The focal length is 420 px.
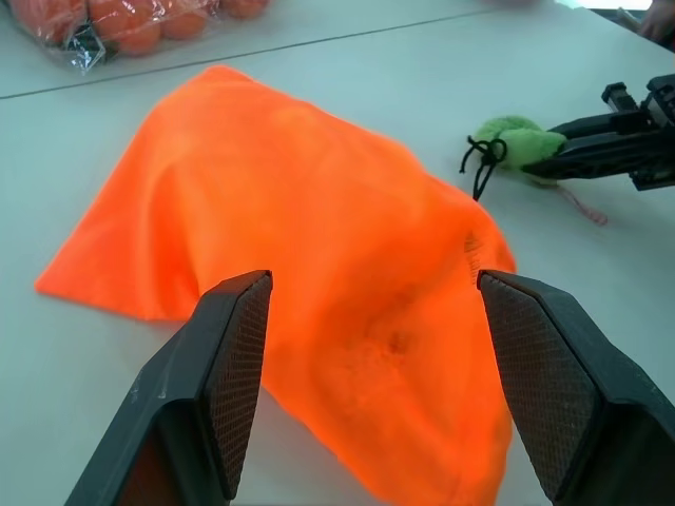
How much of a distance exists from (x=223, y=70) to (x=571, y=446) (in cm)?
22.6

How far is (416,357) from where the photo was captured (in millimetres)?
155

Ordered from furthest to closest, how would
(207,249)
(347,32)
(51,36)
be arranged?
(347,32)
(51,36)
(207,249)

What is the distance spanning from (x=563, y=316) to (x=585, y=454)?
0.072 feet

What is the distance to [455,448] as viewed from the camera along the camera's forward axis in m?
0.14

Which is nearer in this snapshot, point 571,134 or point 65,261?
point 65,261

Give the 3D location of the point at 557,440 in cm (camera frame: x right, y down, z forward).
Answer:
(3.7, 3.1, 6.9)

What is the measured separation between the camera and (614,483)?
2.40 inches

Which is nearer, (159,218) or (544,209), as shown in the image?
(159,218)

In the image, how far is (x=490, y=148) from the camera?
24.9cm

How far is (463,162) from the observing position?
0.26m

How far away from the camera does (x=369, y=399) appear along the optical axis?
140mm

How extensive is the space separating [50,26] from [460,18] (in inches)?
15.21

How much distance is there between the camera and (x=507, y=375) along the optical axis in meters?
0.09

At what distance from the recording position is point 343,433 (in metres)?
0.13

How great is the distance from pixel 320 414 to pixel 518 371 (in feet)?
0.23

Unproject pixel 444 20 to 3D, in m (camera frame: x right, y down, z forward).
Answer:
(0.112, -0.245, 0.431)

